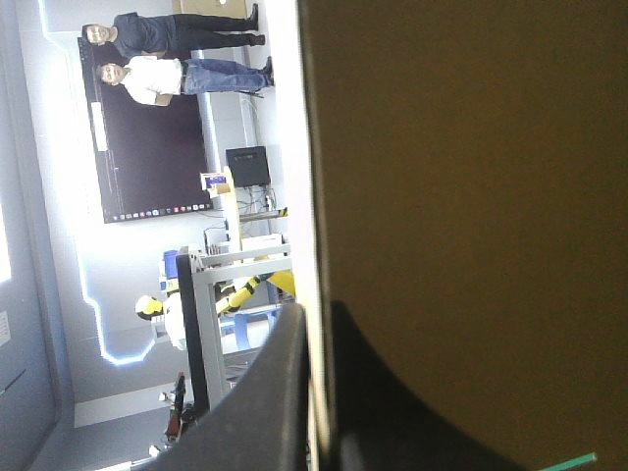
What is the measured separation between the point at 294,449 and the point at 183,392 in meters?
2.386

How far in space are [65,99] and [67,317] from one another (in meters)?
2.148

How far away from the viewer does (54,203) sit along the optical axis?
188.04 inches

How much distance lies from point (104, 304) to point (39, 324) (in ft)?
1.886

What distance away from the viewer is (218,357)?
1.725 metres

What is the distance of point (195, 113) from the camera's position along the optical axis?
509.0 cm

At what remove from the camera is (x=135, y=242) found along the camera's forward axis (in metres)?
4.870

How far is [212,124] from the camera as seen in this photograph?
504.1 centimetres

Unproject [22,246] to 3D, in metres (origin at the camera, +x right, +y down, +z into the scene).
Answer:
(-2.570, 0.318, 4.378)

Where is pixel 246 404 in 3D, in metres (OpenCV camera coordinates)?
(-0.010, 0.030, 0.075)

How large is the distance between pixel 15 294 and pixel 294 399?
15.284 feet

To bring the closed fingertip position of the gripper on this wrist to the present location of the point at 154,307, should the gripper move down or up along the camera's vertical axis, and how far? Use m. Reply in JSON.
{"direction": "down", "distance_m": 0.542}

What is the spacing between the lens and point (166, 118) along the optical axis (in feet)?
16.397

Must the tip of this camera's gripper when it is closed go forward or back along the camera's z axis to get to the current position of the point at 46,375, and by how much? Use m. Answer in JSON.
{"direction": "forward", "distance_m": 4.087}

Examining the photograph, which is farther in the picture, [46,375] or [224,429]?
[46,375]

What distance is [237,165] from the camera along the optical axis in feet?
15.654

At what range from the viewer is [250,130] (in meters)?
5.106

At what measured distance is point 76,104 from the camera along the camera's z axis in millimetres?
4917

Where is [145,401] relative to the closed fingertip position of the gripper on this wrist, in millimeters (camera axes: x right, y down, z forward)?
(-1418, 1615, 4101)

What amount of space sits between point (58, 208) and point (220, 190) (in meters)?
2.272

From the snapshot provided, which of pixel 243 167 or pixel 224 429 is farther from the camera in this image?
pixel 243 167

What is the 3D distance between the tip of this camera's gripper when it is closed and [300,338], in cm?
2.4

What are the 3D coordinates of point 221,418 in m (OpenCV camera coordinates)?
(-0.013, 0.030, 0.071)

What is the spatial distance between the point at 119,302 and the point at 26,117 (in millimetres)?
2019
